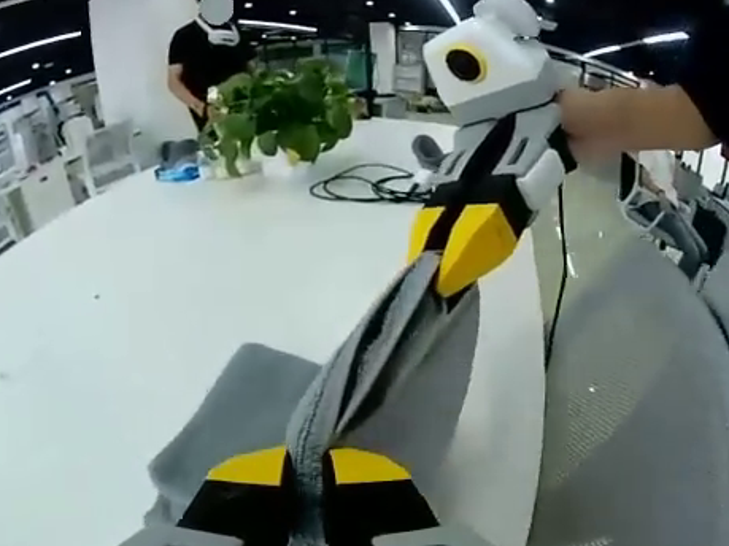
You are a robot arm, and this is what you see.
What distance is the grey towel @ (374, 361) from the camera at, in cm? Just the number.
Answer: 13.0
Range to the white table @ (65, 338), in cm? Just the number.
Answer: 31.0
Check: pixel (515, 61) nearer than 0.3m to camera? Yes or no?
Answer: Yes
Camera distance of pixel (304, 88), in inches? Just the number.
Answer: 24.8
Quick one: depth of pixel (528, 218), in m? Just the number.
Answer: 0.159
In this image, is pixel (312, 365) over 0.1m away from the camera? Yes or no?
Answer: Yes
